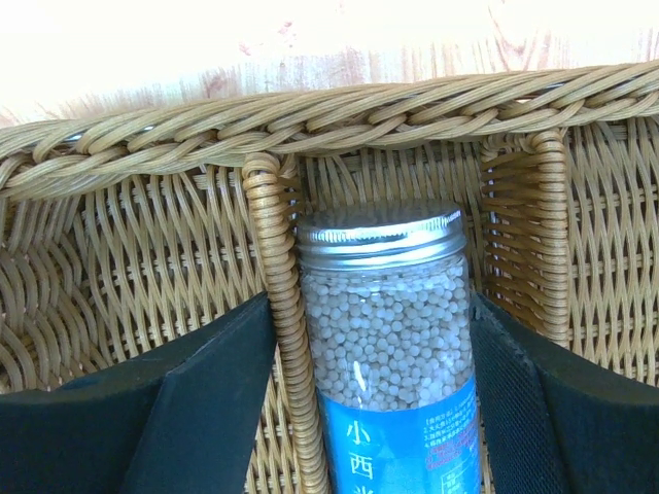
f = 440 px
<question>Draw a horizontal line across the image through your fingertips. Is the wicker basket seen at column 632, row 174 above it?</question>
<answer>Yes.</answer>
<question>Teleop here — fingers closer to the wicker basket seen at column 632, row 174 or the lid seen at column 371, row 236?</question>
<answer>Looks like the lid.</answer>
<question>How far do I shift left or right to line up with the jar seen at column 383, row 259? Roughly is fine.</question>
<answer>About 5 millimeters right, I think.</answer>
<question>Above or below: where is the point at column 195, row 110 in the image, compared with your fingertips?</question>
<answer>The point at column 195, row 110 appears above the fingertips in the image.</answer>
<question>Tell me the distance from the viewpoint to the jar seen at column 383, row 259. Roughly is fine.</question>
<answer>124 millimeters, roughly.</answer>
